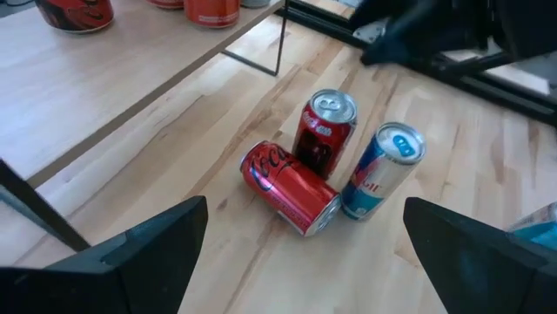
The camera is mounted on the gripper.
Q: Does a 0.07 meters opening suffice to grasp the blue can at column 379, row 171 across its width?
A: yes
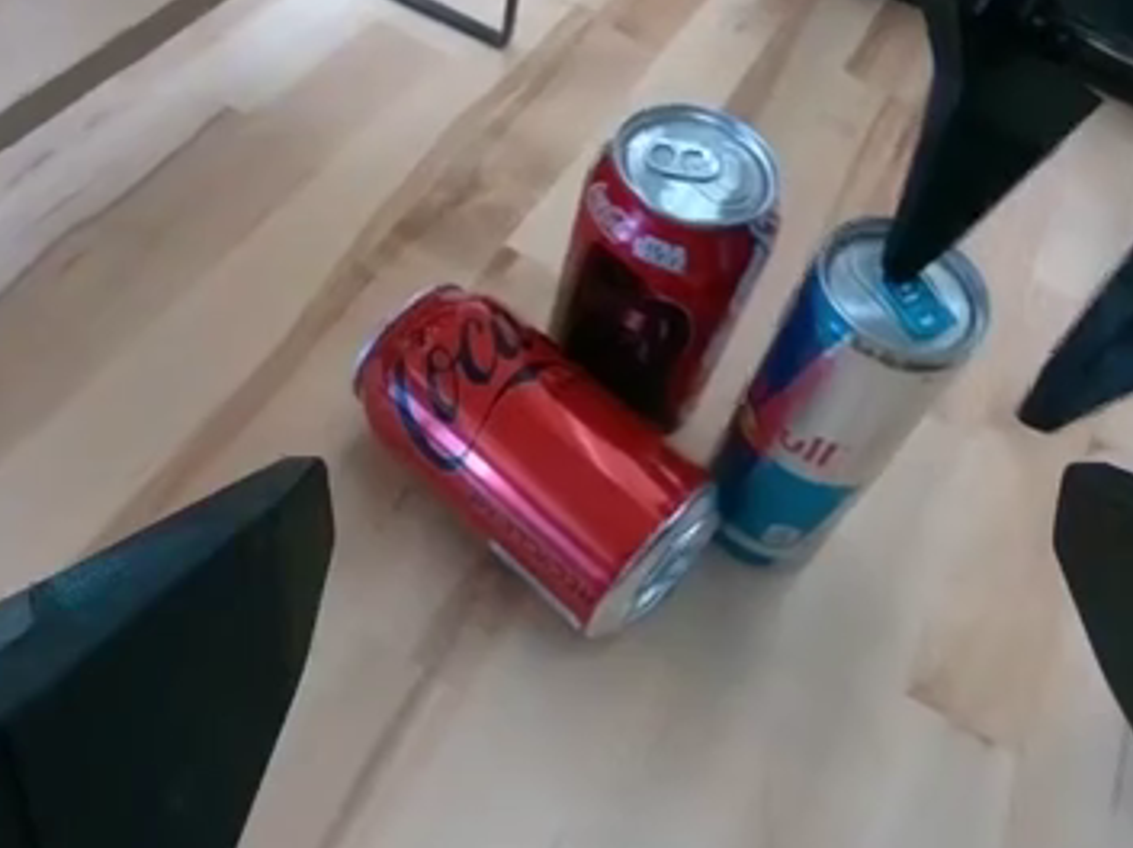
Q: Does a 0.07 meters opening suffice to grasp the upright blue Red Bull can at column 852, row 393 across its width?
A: yes
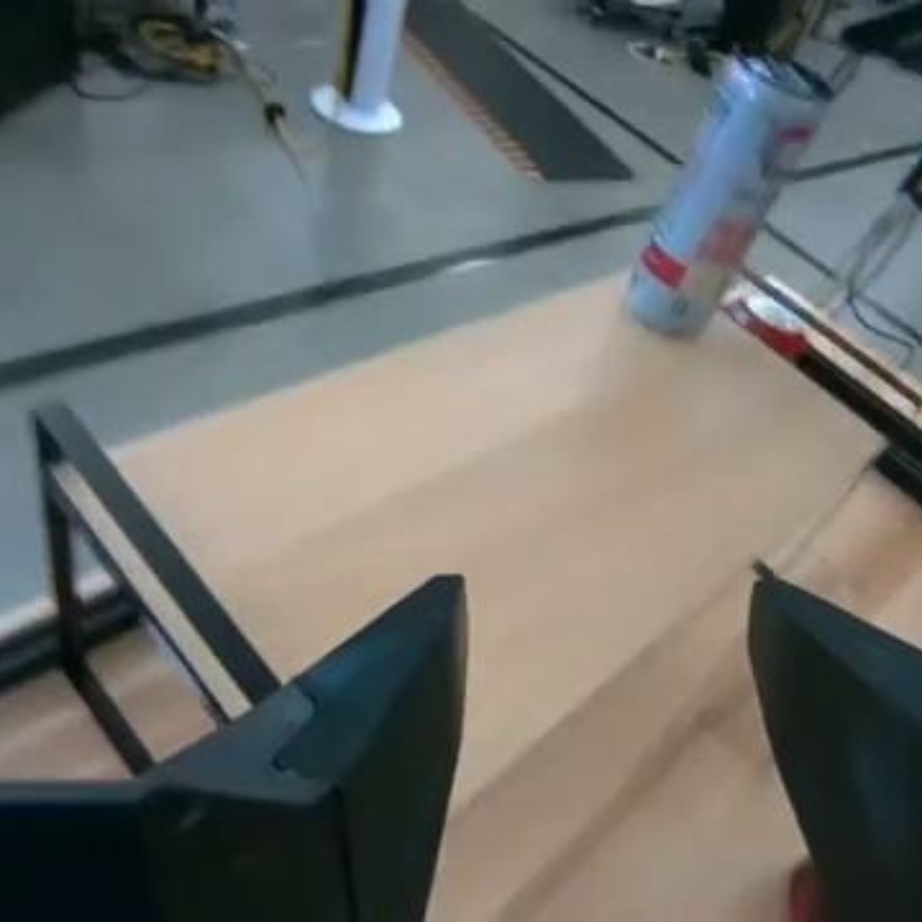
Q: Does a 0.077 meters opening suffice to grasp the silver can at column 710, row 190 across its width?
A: yes
